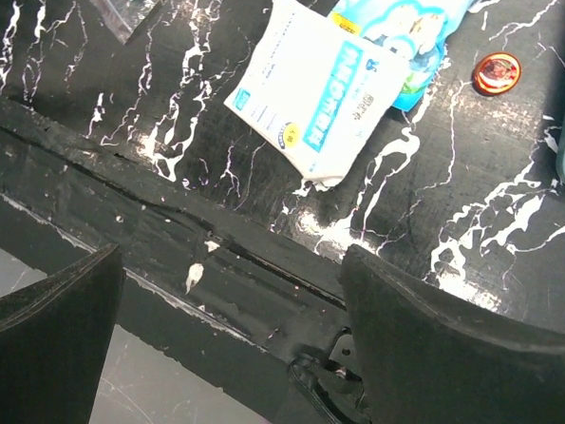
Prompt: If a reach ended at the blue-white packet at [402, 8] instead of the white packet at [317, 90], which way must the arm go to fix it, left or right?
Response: Left

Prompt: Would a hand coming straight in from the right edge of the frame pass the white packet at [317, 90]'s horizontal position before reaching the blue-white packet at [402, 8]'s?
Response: No

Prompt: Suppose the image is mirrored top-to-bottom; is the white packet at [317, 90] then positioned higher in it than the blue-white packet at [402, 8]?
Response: Yes

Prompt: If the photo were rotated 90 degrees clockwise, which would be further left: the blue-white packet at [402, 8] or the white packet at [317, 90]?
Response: The white packet

